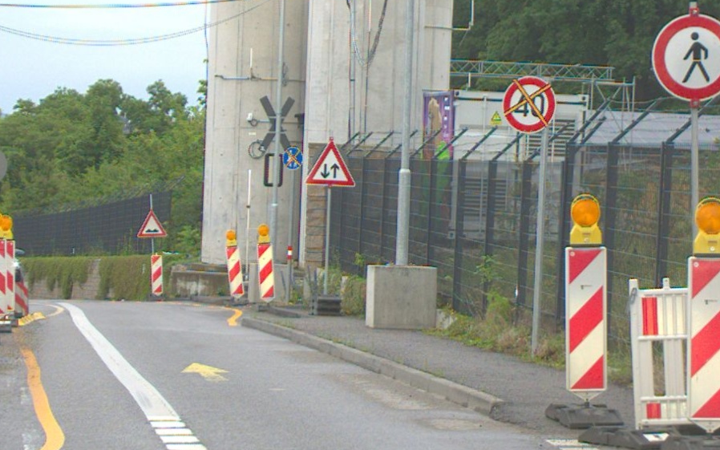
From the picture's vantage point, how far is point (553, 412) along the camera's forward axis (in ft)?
65.4

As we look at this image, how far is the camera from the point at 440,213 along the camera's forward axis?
40.7 m

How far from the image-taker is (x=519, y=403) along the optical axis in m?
21.2

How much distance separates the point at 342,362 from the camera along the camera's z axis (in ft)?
90.7

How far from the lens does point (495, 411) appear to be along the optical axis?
20736mm

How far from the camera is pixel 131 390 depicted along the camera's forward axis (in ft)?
76.2

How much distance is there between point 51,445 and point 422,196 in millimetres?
24958

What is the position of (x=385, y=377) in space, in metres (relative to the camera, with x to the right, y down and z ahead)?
(0.23, 1.41, 25.49)

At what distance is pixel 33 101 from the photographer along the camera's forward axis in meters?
37.1

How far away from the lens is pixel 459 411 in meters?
20.8

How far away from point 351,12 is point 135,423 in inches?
2131

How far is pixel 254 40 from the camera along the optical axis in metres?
75.8

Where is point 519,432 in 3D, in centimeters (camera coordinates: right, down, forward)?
(111, 144, 1917)

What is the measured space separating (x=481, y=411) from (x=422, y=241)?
57.1 feet

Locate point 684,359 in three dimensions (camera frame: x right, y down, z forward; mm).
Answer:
(2507, 1038, 21337)
